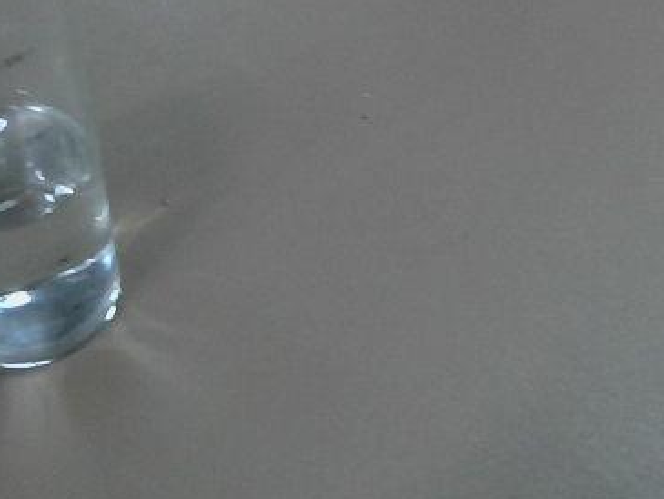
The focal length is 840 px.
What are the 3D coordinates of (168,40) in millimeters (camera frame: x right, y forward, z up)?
(-76, 383, 97)

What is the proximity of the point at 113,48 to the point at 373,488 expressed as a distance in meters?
0.232

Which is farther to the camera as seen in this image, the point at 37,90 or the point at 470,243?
the point at 470,243

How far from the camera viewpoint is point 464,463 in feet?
0.872

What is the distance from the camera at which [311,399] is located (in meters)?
0.275

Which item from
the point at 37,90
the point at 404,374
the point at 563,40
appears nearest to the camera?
the point at 37,90

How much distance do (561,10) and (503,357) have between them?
0.209 meters

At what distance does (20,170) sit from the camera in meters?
0.219

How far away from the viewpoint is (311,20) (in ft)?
1.314

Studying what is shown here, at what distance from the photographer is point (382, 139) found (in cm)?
35.3

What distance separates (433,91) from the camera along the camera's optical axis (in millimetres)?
374

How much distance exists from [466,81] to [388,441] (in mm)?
181

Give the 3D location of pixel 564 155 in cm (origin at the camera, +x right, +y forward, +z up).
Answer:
(9.7, 35.5, 3.9)

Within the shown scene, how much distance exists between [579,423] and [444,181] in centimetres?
10.9

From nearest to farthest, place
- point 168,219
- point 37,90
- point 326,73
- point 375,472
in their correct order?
point 37,90 → point 375,472 → point 168,219 → point 326,73

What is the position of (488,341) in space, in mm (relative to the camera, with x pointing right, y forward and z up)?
(54, 295, -32)

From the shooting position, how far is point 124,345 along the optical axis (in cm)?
28.2

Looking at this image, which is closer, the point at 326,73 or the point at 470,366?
the point at 470,366

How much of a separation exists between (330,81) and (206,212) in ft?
0.306

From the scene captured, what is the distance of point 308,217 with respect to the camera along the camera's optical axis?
32.3 cm

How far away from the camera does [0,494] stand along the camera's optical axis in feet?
0.811

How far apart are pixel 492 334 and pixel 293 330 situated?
6.9 cm

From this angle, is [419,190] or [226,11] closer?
[419,190]
